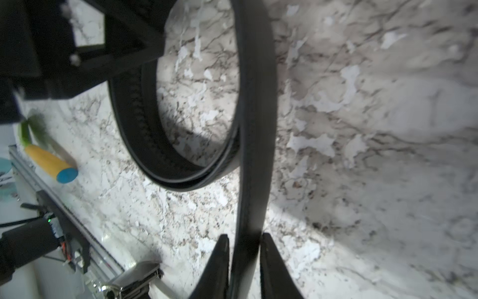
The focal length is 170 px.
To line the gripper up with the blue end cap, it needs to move 26.5 centimetres left.
